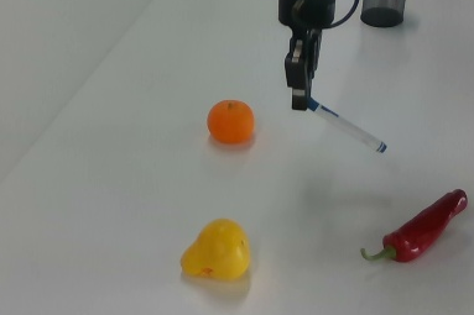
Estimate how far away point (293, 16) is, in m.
0.98
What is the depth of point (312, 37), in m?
1.02
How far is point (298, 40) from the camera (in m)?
1.00
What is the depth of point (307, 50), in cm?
99.9
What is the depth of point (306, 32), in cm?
98.7
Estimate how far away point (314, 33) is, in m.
1.03
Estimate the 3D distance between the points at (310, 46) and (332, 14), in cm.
5.1
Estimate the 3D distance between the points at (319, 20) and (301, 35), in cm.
3.0
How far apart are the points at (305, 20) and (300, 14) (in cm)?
1.0
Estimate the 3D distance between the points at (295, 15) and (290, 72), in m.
0.07
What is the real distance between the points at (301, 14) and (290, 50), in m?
0.06
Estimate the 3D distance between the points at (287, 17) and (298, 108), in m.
0.14
